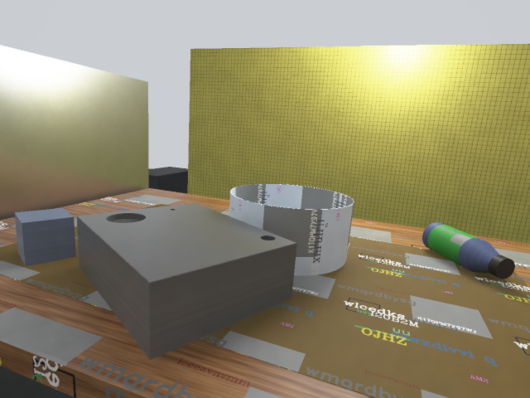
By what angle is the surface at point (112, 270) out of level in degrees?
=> 90
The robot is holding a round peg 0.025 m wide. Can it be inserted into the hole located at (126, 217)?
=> yes
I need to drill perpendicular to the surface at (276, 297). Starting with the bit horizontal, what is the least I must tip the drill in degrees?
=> 0
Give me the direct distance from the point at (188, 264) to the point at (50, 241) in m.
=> 0.250
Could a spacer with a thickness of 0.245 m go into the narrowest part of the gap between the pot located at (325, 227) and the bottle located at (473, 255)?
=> no
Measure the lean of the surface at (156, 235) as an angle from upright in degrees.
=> 90
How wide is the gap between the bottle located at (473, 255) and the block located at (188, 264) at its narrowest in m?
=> 0.286
